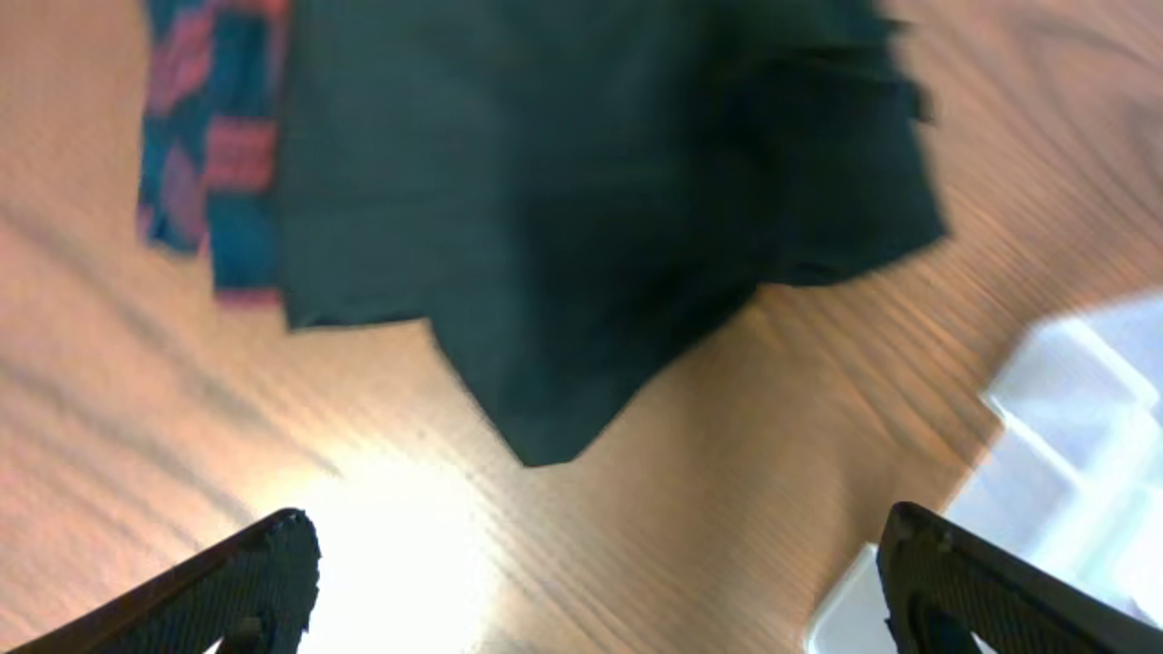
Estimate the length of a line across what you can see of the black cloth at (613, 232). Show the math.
Real size ≈ 31.1 cm
Endpoints: (280, 232), (942, 232)
Apparent size = 942 - 280 = 662 px
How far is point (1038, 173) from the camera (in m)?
0.346
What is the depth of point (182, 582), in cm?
6.9
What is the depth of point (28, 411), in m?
0.282
